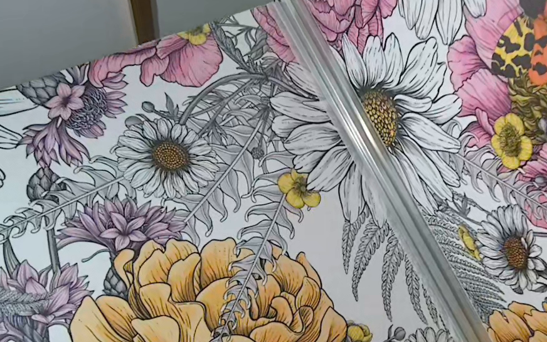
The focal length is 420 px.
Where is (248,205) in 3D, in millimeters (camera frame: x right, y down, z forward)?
(-33, 53, 661)

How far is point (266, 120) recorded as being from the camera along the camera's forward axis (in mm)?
709

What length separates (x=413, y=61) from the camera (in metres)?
0.567

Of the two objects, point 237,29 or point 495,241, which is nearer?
point 495,241

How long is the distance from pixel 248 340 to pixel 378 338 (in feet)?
0.667

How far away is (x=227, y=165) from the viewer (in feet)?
2.212

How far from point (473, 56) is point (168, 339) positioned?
1.677ft

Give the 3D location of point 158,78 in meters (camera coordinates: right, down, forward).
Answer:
(-0.157, -0.120, 0.698)

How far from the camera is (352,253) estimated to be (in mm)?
666

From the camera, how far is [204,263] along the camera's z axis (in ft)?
2.048

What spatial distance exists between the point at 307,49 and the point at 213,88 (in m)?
0.171

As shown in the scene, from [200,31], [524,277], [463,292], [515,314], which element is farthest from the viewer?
[200,31]

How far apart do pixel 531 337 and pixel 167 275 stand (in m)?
0.532

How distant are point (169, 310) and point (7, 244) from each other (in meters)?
0.197

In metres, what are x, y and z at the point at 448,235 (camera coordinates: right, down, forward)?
(0.282, 0.098, 0.634)

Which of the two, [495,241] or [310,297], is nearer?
[495,241]

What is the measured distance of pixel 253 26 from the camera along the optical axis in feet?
2.479

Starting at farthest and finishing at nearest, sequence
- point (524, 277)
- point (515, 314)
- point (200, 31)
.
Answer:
point (200, 31), point (515, 314), point (524, 277)

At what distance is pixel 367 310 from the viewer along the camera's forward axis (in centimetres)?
64.1

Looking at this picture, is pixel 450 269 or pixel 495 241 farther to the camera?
pixel 450 269

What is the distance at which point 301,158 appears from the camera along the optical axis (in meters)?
0.699

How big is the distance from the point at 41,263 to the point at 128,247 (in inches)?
3.74

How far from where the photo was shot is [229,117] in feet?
2.295
